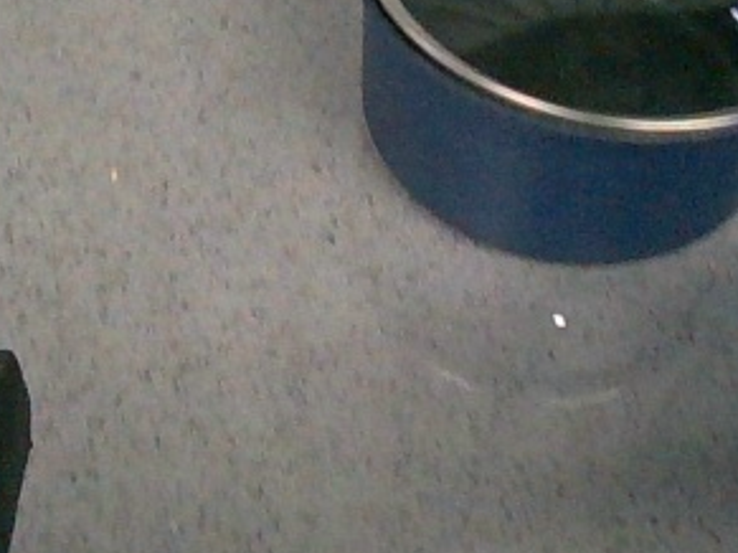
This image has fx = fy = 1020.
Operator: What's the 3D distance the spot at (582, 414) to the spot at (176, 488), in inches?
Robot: 5 inches
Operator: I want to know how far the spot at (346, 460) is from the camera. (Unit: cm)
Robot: 32 centimeters
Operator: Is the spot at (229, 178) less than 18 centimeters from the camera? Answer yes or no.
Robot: No
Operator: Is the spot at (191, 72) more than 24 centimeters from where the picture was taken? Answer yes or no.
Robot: Yes
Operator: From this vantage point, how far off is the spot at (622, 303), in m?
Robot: 0.35 meters
